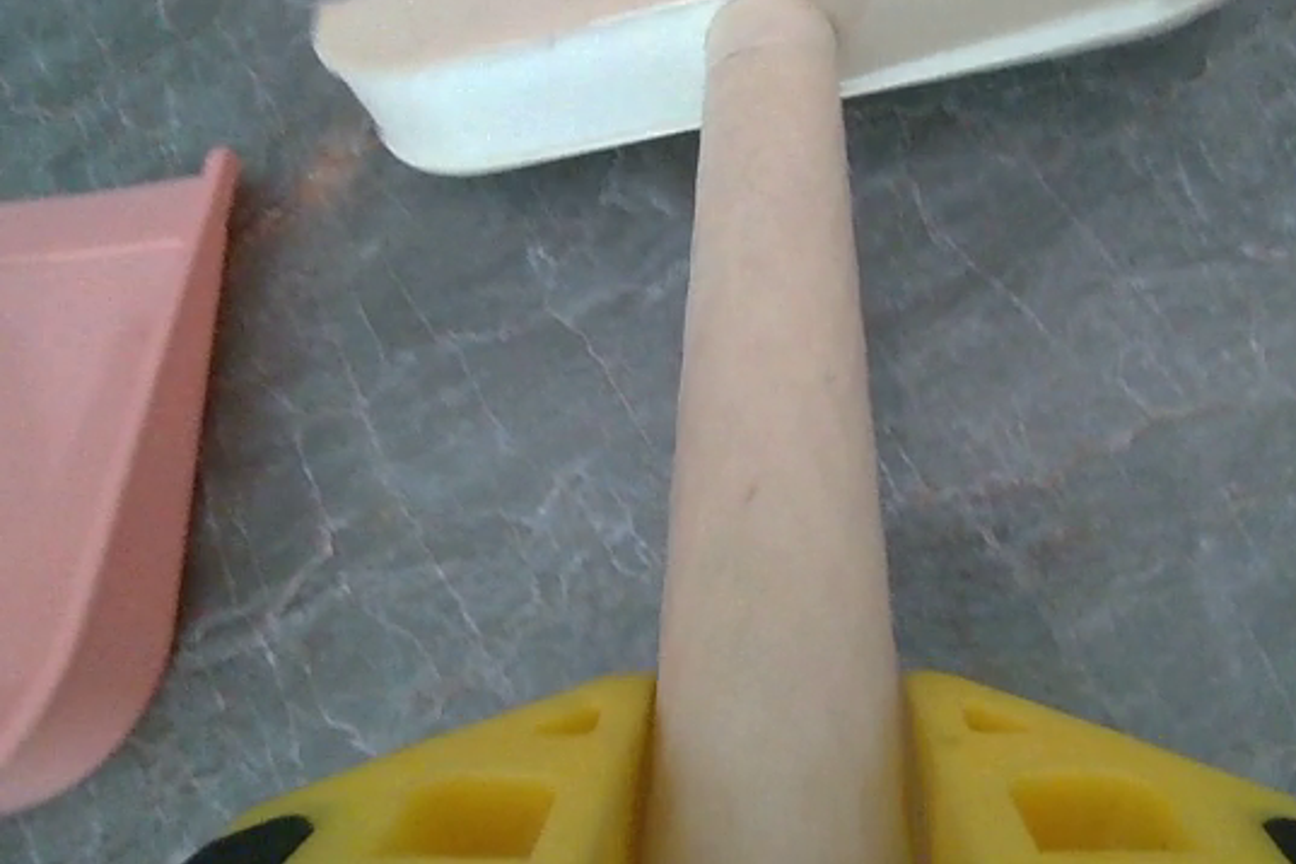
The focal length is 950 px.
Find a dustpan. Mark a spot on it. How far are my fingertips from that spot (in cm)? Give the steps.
Where the fingertips would meet: pixel (785, 718), depth ≈ 9.3 cm
Dustpan: pixel (109, 273), depth ≈ 19.4 cm
Forward = object depth − fingertip depth = 19.4 − 9.3 = 10.1 cm
Right of the fingertips ≈ -14.0 cm
Down from the fingertips ≈ -5.4 cm
Distance = √(forward² + right² + down²) = √(10.1² + (-14.0)² + (-5.4)²) = 18.1 cm
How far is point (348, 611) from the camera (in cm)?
17.0
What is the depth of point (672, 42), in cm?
14.1
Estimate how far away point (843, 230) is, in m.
0.11
